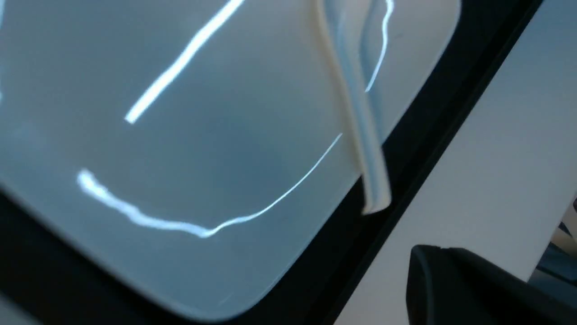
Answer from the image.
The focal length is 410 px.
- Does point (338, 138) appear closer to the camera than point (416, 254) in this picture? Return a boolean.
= False
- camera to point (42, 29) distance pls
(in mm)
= 222
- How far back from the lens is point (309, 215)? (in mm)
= 237
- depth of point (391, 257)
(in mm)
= 245
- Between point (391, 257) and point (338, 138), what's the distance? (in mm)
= 78
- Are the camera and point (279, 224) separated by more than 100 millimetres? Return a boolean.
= True
